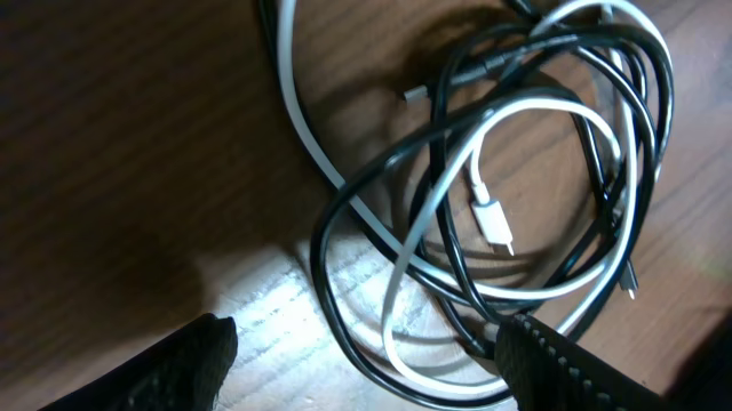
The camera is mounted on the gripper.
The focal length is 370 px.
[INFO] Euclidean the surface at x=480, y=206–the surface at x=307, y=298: 7 centimeters
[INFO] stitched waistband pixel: not in view
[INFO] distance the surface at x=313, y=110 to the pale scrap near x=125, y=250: not found
